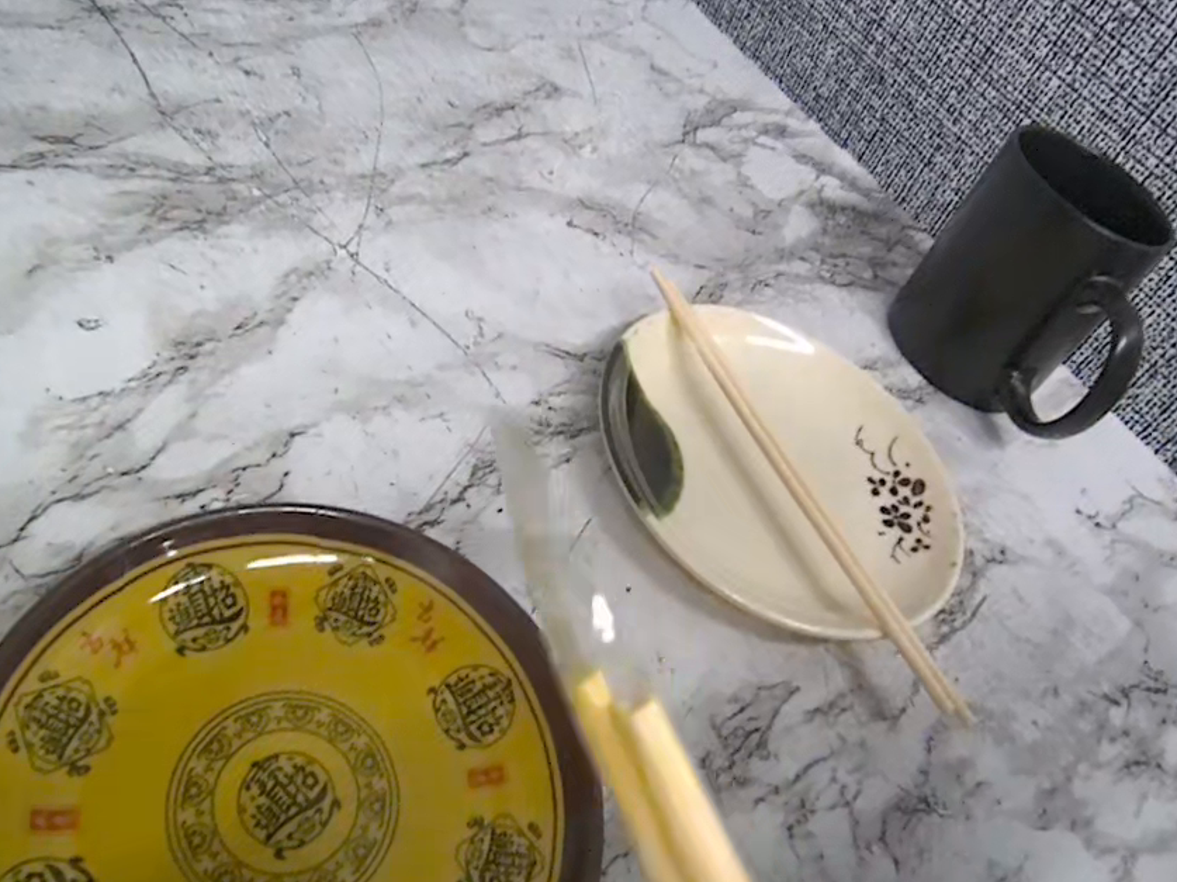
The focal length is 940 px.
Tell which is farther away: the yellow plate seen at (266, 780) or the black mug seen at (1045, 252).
black mug
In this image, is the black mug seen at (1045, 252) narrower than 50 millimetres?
no
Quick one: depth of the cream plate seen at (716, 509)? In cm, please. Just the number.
33.0
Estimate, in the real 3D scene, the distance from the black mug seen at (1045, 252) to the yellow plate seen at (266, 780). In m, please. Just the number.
0.351
